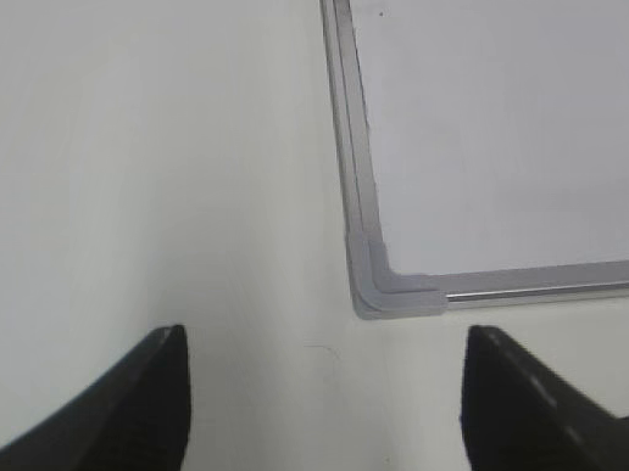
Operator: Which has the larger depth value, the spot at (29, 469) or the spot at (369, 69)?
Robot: The spot at (369, 69).
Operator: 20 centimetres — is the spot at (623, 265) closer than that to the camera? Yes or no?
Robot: No.
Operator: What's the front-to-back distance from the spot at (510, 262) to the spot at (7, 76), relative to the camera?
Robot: 5.8 centimetres.
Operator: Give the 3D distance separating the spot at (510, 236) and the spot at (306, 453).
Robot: 16.1 centimetres.
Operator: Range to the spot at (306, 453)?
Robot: 30.3 centimetres.
